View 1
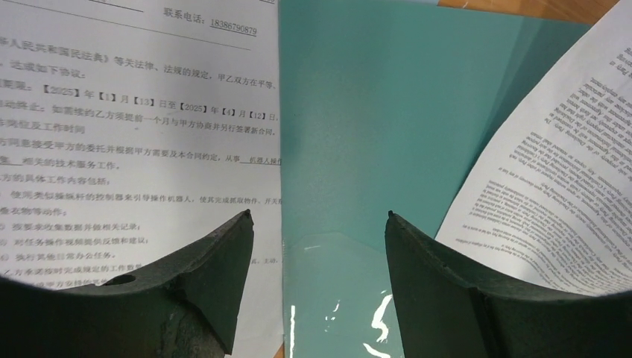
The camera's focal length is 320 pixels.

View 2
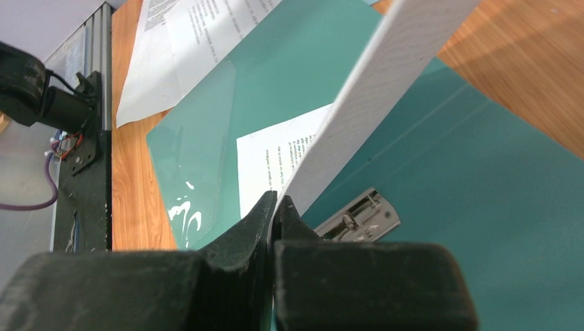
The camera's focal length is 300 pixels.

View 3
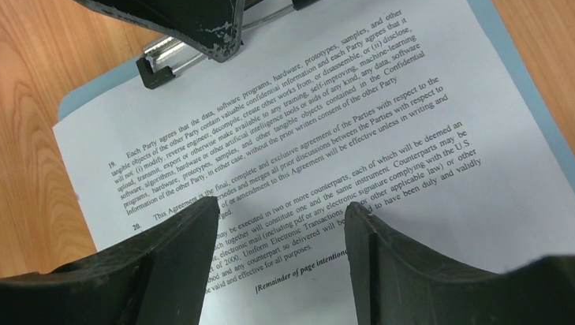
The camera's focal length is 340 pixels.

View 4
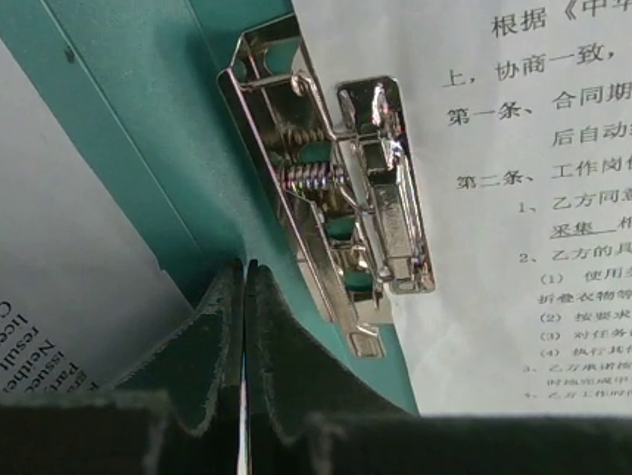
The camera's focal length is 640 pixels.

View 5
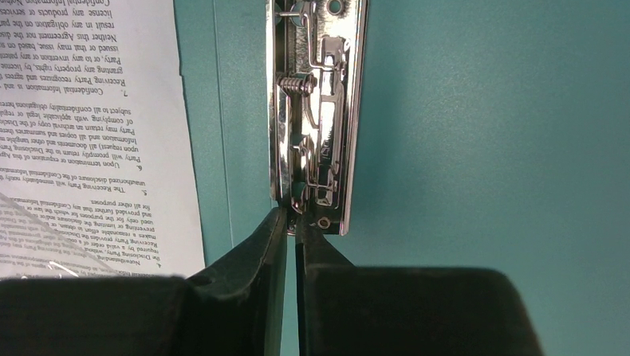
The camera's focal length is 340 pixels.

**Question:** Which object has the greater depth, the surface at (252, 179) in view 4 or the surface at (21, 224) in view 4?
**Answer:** the surface at (252, 179) in view 4

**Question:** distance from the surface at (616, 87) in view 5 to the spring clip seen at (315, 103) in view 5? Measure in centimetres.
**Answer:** 9.9 cm

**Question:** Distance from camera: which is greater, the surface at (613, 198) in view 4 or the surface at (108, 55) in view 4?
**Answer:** the surface at (613, 198) in view 4

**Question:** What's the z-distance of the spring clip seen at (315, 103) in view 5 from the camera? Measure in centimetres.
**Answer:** 12.8 cm

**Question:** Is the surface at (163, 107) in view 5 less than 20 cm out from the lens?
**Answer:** yes

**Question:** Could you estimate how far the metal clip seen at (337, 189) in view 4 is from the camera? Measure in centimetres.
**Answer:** 12.4 cm

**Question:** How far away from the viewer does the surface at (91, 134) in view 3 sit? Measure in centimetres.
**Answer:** 18.7 cm

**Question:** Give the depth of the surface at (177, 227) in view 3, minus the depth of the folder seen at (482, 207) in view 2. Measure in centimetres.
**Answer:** -9.0 cm

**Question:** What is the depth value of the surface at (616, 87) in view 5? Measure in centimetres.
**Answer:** 11.2 cm

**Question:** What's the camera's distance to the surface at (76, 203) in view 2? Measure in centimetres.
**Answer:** 44.1 cm

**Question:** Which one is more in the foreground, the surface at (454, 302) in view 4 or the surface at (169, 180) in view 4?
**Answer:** the surface at (169, 180) in view 4

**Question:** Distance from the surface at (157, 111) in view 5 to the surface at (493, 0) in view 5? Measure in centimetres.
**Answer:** 12.8 cm

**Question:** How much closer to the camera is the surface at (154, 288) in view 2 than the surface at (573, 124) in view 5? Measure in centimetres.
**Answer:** 8.7 cm

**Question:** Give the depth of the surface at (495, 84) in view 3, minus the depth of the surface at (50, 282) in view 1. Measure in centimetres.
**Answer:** -3.6 cm

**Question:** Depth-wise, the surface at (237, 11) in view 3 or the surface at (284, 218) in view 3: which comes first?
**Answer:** the surface at (237, 11) in view 3

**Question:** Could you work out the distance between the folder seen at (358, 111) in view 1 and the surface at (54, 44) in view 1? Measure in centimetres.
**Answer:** 15.8 cm

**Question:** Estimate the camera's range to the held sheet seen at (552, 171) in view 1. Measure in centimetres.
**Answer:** 25.3 cm

